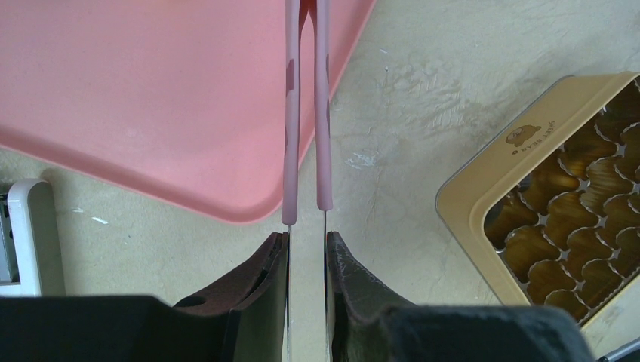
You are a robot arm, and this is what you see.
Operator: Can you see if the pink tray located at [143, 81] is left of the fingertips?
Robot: Yes.
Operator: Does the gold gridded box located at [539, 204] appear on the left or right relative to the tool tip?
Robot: That's right.
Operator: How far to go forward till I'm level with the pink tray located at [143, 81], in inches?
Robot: 4.1 in forward.
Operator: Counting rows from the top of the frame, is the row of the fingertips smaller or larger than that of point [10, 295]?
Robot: The row number is smaller for the fingertips.
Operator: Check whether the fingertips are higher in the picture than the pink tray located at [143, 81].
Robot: No.
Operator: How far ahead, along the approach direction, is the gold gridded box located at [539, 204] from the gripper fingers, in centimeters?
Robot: Something like 8.3 cm.
